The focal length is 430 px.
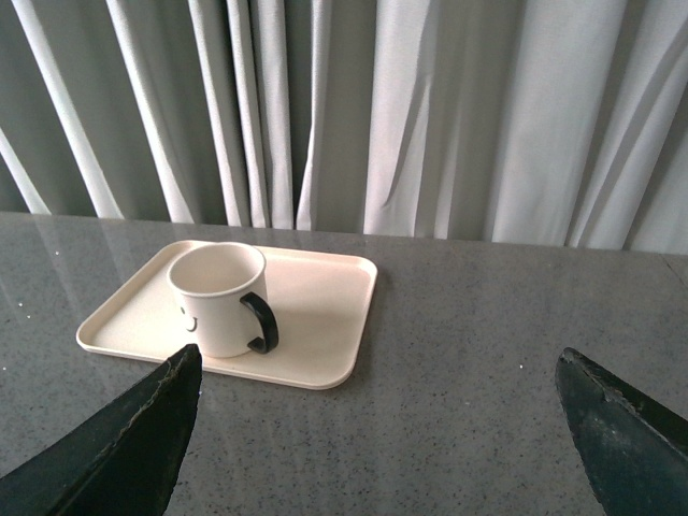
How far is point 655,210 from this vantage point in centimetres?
55.6

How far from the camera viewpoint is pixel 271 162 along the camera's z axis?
61.4 centimetres

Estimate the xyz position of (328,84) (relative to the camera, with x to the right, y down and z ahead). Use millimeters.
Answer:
(-20, -227, 542)

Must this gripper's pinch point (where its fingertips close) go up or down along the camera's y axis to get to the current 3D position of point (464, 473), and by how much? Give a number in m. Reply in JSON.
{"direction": "down", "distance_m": 0.139}

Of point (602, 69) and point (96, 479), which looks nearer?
point (96, 479)

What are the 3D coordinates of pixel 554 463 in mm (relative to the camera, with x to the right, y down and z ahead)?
(164, 157, 332)

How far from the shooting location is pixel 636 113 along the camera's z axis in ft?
1.551

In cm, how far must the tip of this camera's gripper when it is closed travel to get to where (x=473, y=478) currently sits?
27.8

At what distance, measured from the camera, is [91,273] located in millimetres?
575

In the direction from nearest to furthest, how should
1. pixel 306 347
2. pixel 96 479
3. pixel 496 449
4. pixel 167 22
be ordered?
pixel 96 479 < pixel 496 449 < pixel 306 347 < pixel 167 22

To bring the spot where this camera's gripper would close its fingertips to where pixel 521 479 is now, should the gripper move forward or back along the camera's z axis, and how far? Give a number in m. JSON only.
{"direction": "forward", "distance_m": 0.221}

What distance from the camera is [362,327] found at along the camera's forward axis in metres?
0.461

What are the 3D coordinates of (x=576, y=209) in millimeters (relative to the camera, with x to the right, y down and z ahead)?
(311, -72, 569)

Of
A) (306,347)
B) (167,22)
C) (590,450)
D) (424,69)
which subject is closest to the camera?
(590,450)

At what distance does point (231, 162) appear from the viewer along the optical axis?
0.616 meters

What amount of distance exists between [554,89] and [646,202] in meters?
0.210

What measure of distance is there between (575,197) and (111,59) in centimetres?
65.4

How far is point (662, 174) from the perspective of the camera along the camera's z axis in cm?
52.9

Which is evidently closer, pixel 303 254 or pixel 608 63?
pixel 608 63

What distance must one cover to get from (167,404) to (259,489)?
0.915 feet

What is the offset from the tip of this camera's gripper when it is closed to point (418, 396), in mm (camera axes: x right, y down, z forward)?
(60, 99, 289)

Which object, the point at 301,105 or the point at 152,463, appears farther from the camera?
the point at 301,105

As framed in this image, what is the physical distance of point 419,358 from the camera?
43.0cm

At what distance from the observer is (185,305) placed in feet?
1.318

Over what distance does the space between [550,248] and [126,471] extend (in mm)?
631

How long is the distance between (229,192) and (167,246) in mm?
121

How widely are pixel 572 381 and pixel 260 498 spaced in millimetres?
287
